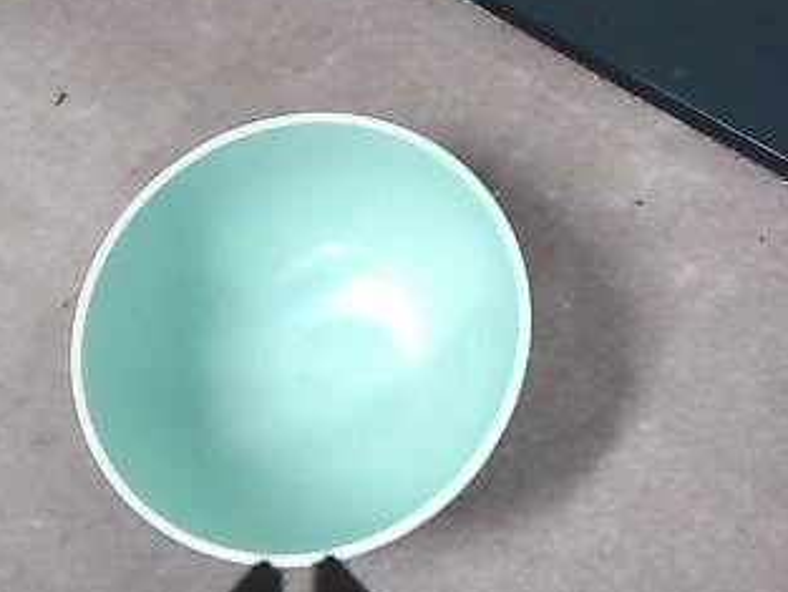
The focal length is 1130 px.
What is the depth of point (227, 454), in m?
0.328
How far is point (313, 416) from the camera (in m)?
0.334
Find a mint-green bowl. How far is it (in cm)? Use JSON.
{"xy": [303, 333], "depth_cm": 34.2}
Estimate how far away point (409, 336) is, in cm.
33.3
